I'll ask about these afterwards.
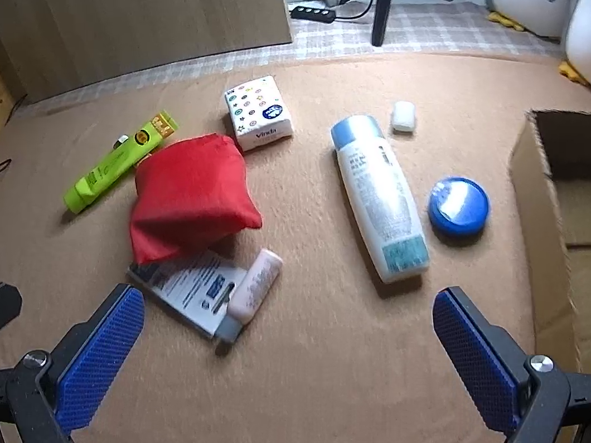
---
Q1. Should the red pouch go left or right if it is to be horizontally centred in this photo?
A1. right

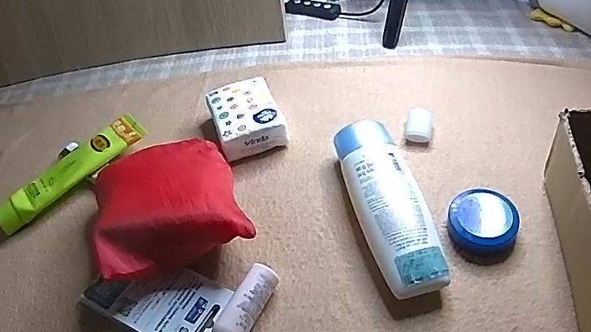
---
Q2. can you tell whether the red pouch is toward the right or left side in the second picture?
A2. left

